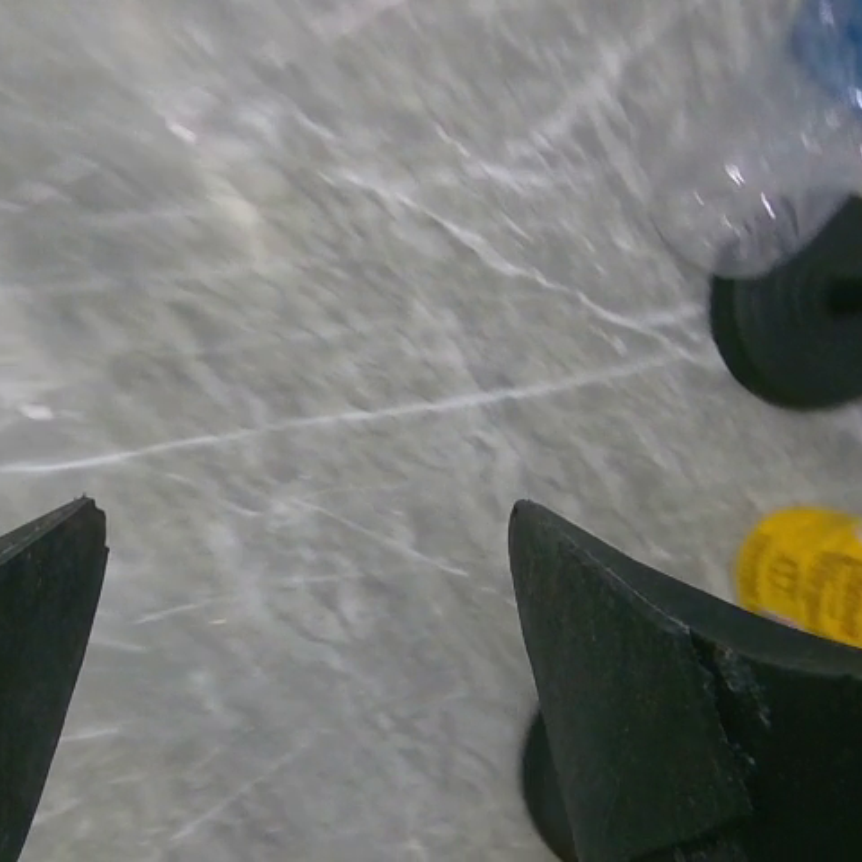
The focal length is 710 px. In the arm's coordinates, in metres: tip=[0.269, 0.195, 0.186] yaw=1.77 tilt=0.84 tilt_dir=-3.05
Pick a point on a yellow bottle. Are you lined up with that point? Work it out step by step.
Yellow bottle: pixel (812, 570)
Where the gripper would land if lowered straight down: (274, 449)
Gap right in the image: about 0.234 m
Gap up in the image: about -0.050 m
Image right, in the arm's axes = (cos(yaw), sin(yaw)) = (cos(1.77), sin(1.77)) = (-0.198, 0.980)
Image up, in the arm's axes = (-sin(yaw), cos(yaw)) = (-0.980, -0.198)
Move = gap right * image right + gap up * image up = 0.234 * (-0.198, 0.980) + (-0.050) * (-0.980, -0.198) = (0.003, 0.239) m
Target = tip + move = (0.269, 0.195) + (0.003, 0.239) = (0.272, 0.434) m
Distance to move = sqrt(0.003^2 + 0.239^2) = 0.239 m
Lined up (within 0.02 m)? 0.239 >= 0.02, so no
